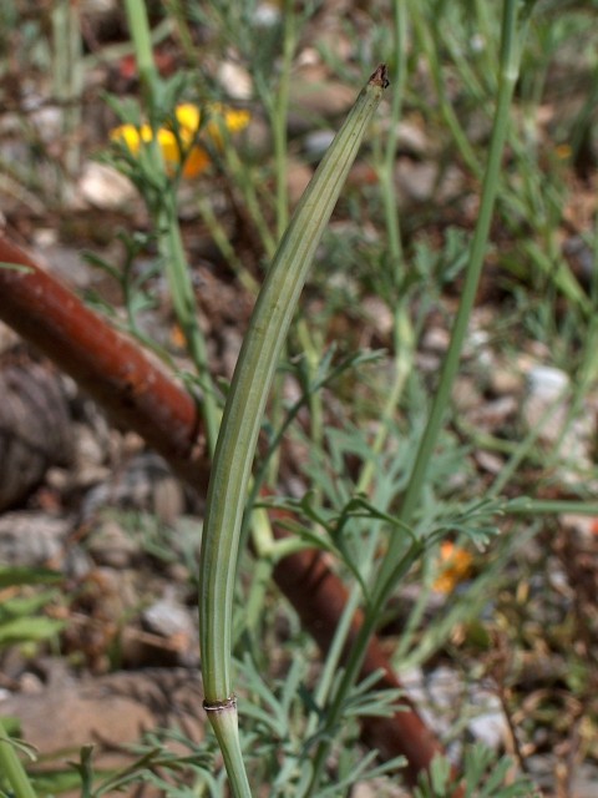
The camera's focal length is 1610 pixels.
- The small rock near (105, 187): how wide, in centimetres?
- Maybe 1.7cm.
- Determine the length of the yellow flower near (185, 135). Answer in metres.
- Looks like 0.030m.
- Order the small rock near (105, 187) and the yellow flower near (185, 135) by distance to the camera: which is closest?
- It looks like the yellow flower is nearer.
